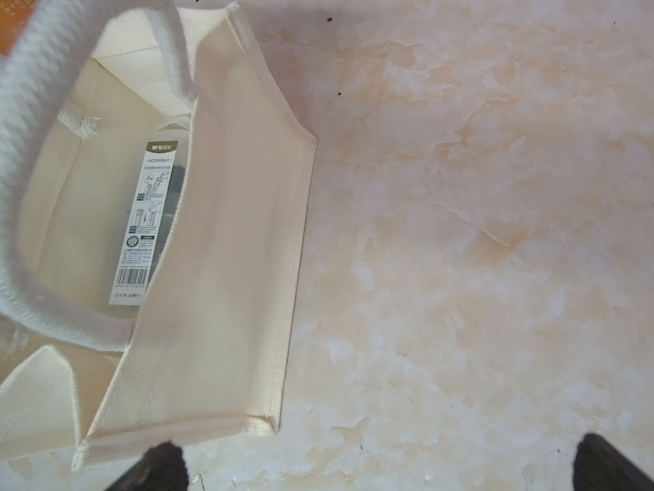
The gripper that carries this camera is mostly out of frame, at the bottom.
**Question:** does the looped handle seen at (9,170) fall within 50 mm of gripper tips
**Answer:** No.

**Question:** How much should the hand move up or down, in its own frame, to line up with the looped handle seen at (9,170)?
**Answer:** Up 61 mm.

